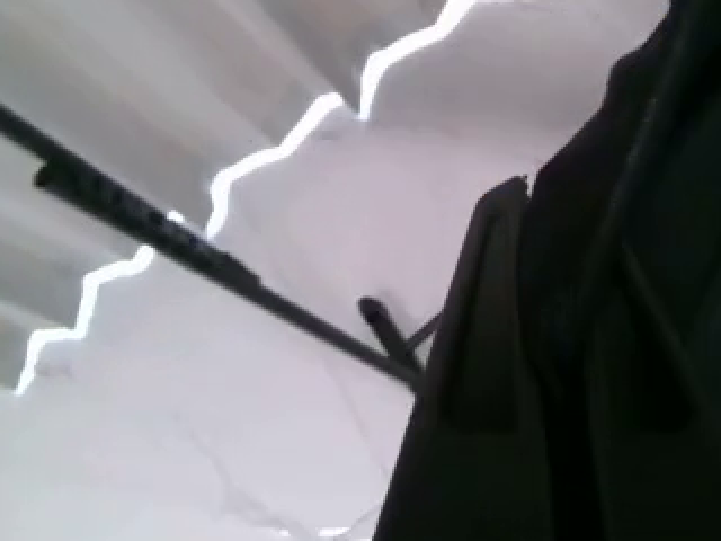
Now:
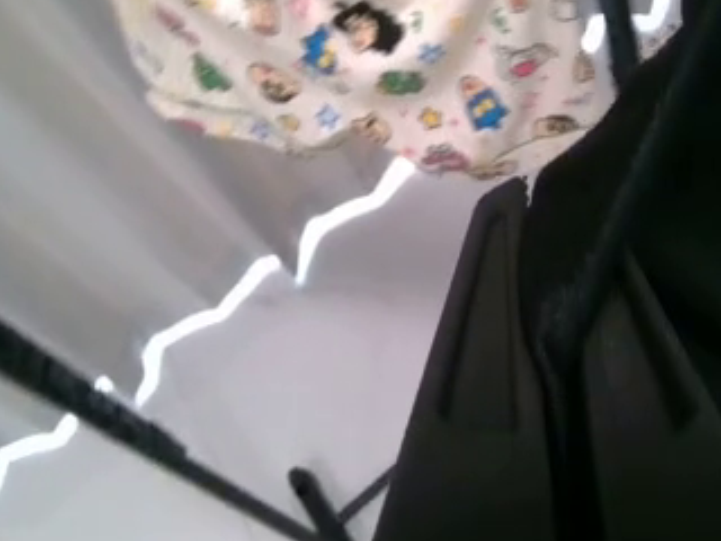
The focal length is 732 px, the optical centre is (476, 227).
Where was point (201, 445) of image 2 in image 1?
[274, 274]
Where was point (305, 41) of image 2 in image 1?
out of view
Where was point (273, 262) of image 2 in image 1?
[335, 99]
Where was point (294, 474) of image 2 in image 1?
[363, 303]
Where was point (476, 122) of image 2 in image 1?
out of view
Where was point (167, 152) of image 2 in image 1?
out of view
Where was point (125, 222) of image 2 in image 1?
[182, 55]
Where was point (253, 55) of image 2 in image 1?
out of view
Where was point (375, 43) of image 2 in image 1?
out of view
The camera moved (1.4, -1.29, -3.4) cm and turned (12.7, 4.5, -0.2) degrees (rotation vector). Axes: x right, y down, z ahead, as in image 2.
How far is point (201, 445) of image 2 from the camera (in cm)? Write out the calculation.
In image 1: (274, 274)
Lens distortion: small
Without the rotation = (274, 274) rotated by (-12.7, -4.5, 0.2) degrees = (200, 445)
Parallax in x = 200 - 201 = -1 px, too small to triangulate
Depth ≈ 137.2 cm
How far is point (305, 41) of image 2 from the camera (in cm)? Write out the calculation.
In image 1: out of view, so can't triangulate
Depth ≈ 68.0 cm
